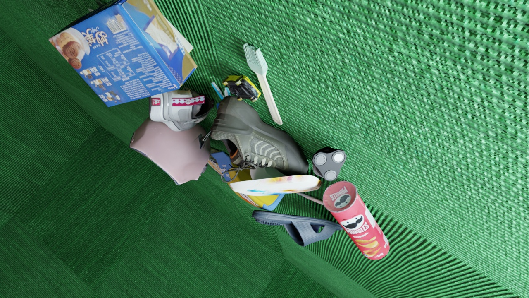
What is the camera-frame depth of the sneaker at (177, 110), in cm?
91.4
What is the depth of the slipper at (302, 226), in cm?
104.2
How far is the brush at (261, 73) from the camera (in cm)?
65.0
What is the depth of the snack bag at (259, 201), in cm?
105.3
